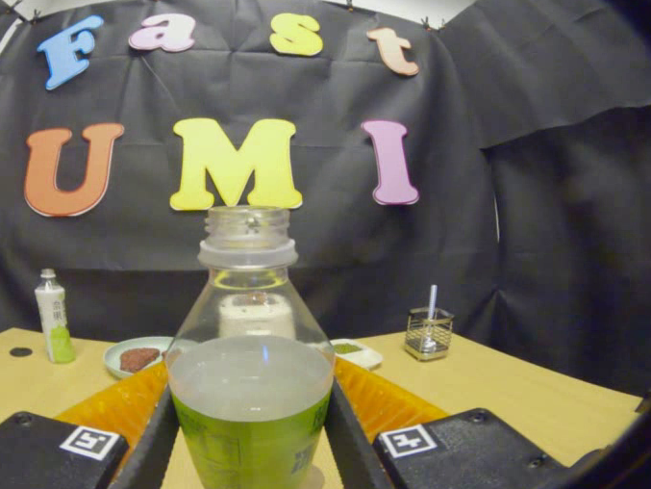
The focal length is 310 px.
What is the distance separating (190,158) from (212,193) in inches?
4.83

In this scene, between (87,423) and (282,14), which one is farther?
(282,14)

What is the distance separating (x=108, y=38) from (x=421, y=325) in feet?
4.365

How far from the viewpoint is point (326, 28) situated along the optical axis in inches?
34.89

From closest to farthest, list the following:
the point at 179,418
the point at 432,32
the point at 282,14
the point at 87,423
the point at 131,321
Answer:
the point at 87,423 < the point at 179,418 < the point at 131,321 < the point at 282,14 < the point at 432,32

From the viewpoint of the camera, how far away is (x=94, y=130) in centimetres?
61.2

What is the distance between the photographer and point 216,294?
100 millimetres

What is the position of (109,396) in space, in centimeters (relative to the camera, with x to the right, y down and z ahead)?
(-7.7, 6.9, 8.2)

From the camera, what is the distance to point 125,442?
58 mm

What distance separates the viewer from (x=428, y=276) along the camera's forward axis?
2.968 ft

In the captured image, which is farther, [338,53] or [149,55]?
[338,53]

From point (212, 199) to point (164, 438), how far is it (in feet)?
2.332

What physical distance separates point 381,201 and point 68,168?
34.36 inches

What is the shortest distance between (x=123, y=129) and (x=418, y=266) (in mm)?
945

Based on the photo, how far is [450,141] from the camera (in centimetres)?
97.8

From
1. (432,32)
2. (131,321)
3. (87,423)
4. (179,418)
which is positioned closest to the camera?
(87,423)

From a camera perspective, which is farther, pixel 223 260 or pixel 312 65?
pixel 312 65

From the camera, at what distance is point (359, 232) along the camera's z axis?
0.835 metres

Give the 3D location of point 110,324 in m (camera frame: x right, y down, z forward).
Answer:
(-0.517, 0.239, 0.606)

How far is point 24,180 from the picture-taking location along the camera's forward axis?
1.721ft

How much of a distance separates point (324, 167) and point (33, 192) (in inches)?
32.21

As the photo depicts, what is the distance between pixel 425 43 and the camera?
1031mm

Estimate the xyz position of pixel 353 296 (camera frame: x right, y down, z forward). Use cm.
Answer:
(7.9, 16.0, 82.2)
